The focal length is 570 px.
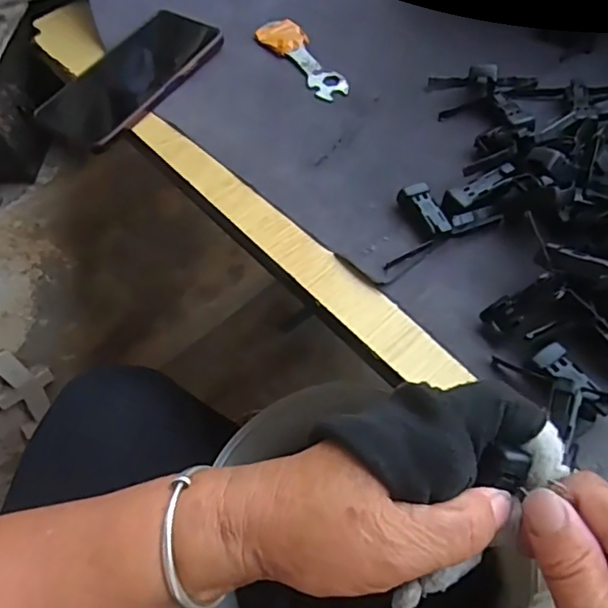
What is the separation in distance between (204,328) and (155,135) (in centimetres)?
48.6

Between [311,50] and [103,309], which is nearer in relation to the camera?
[311,50]

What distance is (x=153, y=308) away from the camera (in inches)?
32.03

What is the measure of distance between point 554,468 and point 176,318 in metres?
0.701

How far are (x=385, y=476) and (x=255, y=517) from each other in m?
0.051

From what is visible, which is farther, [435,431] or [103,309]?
[103,309]

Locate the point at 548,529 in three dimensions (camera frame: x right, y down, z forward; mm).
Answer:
(89, 82, 209)

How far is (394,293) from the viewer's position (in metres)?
0.355

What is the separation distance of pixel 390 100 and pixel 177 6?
238mm

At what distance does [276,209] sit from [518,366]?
0.622 feet

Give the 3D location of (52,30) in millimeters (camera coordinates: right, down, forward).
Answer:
(-241, -262, 548)

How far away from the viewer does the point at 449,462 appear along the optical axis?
0.206 m

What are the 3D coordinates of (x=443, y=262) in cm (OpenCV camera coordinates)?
(8.8, -2.6, 36.4)

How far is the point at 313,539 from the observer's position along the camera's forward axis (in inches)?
7.93

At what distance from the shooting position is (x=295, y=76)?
1.581 feet

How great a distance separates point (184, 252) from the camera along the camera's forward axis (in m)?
0.787

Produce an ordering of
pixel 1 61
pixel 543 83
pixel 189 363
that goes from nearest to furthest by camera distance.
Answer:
pixel 543 83 → pixel 1 61 → pixel 189 363

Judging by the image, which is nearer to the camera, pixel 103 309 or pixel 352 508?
pixel 352 508

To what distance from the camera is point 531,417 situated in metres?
0.226

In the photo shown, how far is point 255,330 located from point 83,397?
0.480 meters

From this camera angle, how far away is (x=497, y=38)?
1.601 feet

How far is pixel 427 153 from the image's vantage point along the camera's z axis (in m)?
0.420

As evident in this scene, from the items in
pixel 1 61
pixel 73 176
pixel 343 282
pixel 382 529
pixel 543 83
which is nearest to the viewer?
pixel 382 529
